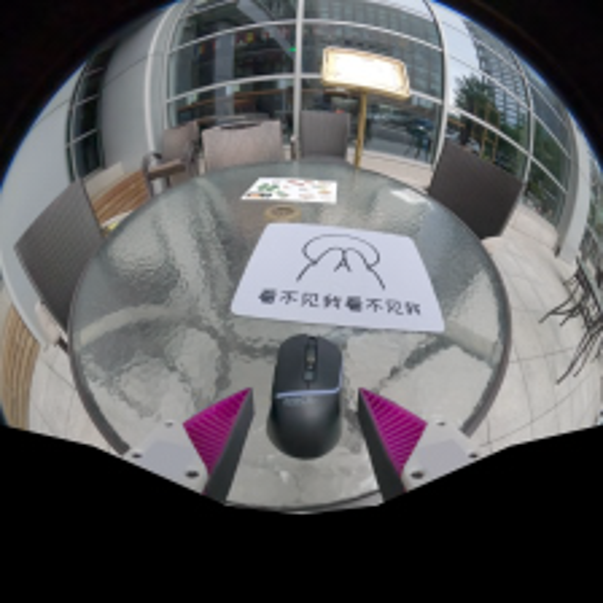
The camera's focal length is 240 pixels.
How far does the point at <200, 286> lie from the point of view of this shot (mm)?
300
The point at <442, 378> — depth (mm)?
211
For this image, determine the depth of the point at <117, 324>. Report lengths in mm.
252
depth of the point at <138, 294>
Report lengths in mm.
291
what depth is the point at <469, 219> at
Report lengths in mm.
898
Compare the depth of the point at <284, 257> and the point at <262, 294>; which is closer to the camera?
point at <262, 294>
Estimate how far the point at <262, 294> lies from the point at <442, 378> in the physical scene. Report lengths in mm.
234
